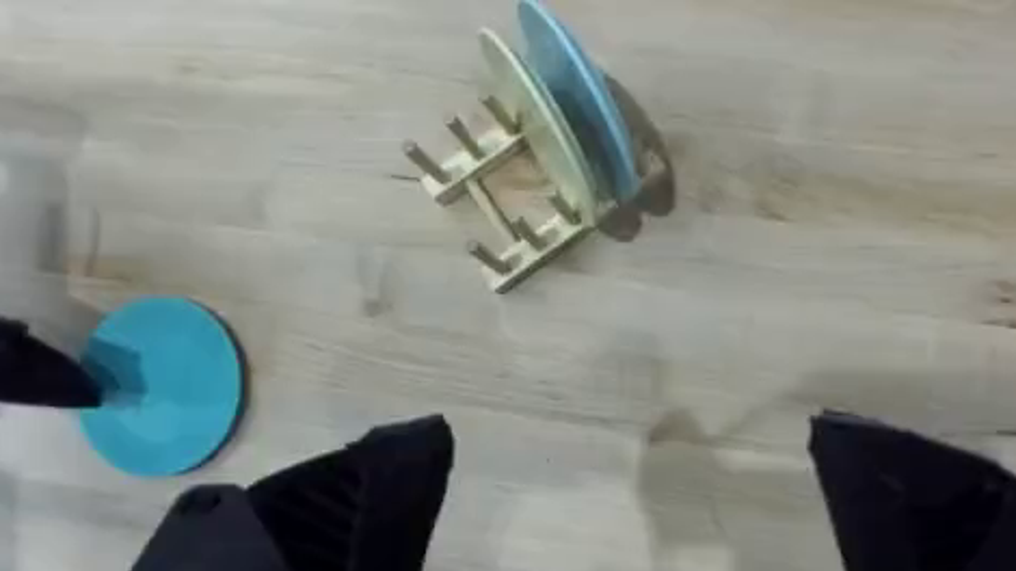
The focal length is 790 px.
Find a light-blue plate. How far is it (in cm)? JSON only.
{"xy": [163, 357], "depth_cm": 51.0}
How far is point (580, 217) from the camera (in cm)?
46.2
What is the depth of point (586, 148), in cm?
39.5
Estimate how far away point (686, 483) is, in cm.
46.4
